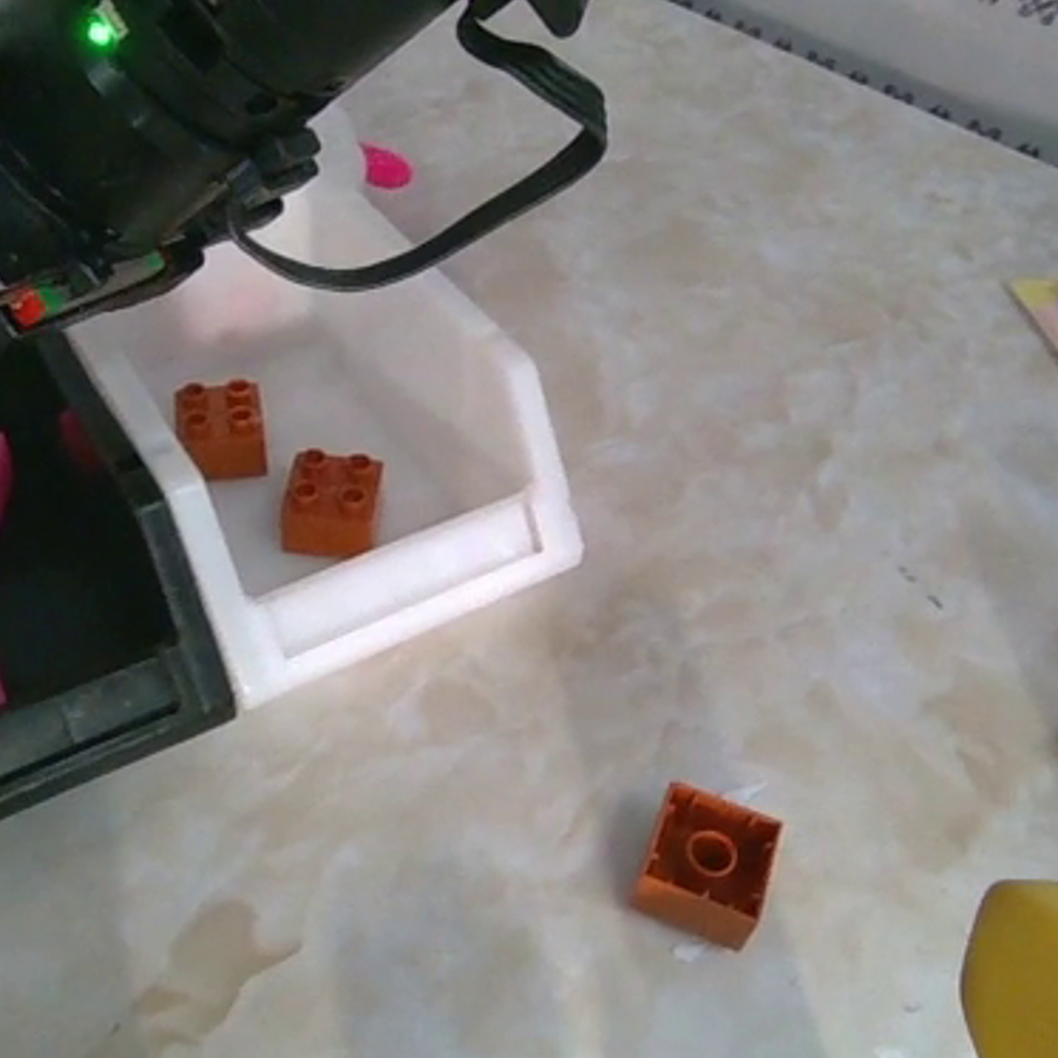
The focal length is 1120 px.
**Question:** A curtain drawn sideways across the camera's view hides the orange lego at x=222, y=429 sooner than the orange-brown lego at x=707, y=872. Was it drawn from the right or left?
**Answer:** Left

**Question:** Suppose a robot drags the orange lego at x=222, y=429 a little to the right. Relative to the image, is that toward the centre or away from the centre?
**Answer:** Toward the centre

